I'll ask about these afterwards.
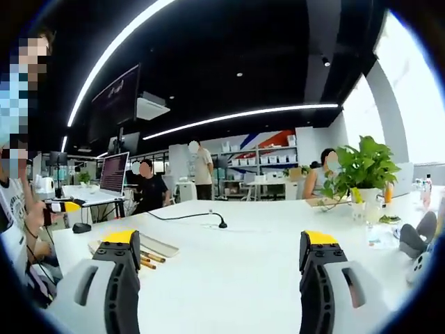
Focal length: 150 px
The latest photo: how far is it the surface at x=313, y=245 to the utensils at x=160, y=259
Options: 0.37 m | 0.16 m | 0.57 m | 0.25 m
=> 0.37 m
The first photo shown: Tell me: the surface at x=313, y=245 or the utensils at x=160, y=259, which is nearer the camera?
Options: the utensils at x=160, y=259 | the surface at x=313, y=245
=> the surface at x=313, y=245
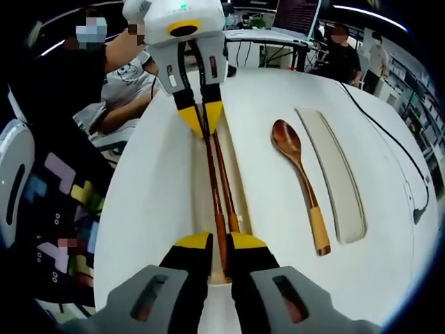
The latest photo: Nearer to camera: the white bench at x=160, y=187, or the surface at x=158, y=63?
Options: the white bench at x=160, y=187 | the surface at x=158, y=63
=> the surface at x=158, y=63
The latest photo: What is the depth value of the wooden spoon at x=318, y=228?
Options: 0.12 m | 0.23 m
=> 0.12 m
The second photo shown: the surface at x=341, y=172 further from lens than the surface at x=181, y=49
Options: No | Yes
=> Yes
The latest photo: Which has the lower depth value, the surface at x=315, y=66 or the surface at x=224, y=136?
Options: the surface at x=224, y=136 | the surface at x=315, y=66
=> the surface at x=224, y=136
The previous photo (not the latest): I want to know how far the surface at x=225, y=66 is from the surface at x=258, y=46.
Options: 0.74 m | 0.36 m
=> 0.74 m
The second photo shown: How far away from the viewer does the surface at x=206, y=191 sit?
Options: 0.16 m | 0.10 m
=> 0.16 m
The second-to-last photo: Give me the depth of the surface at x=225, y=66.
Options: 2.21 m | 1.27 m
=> 2.21 m
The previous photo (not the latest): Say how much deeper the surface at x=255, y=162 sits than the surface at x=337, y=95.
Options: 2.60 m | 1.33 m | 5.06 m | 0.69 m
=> 2.60 m
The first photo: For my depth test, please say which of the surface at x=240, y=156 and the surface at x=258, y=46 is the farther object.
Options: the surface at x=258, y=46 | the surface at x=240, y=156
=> the surface at x=240, y=156
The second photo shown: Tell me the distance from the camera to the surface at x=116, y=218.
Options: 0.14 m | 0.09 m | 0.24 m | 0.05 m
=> 0.14 m
